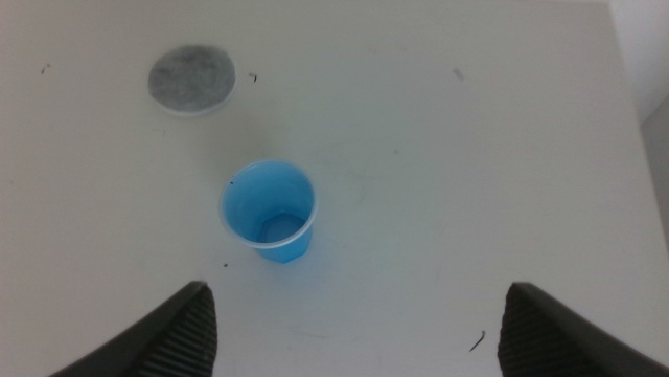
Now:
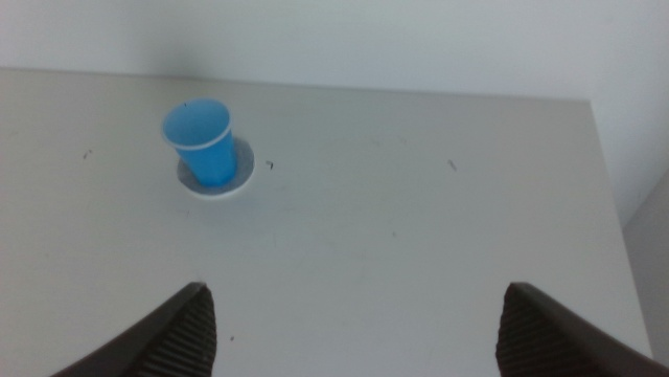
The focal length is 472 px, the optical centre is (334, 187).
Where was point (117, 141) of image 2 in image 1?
[75, 52]
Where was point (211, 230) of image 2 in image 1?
[193, 155]
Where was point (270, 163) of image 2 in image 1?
[253, 76]
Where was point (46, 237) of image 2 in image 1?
[9, 168]
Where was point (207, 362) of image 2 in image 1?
on the gripper
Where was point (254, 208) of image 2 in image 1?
[239, 128]
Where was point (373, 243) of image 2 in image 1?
[373, 163]
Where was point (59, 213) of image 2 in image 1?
[19, 140]
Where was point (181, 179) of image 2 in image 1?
[153, 94]
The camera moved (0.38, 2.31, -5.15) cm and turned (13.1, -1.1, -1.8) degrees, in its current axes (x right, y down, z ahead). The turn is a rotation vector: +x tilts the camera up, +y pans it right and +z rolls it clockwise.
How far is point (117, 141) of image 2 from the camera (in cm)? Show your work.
Match in image 1: (75, 52)
Lens distortion: small
Without the rotation = (75, 52) rotated by (-13.1, 1.1, 1.8) degrees = (99, 157)
Parallax in x = 99 - 117 = -18 px
Pixels from centre = 99 - 334 = -235 px
Depth = (focal length × move right - pixels from centre × move ahead) / parallax = (472 × 0.38 - (-235) × (-5.15)) / (-18) = (179.36 - 1210.25) / (-18) = -1030.89 / (-18) = 57.3 cm
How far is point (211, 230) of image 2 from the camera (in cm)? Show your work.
Match in image 1: (193, 155)
Lens distortion: small
Without the rotation = (193, 155) rotated by (-13.1, 1.1, 1.8) degrees = (201, 259)
Parallax in y = 259 - 230 = 29 px
Pixels from centre = 259 - 187 = 72 px
Depth = (focal length × move down - pixels from centre × move ahead) / parallax = (472 × 2.31 - 72 × (-5.15)) / 29 = (1090.32 - (-370.8)) / 29 = 1461.12 / 29 = 50.4 cm
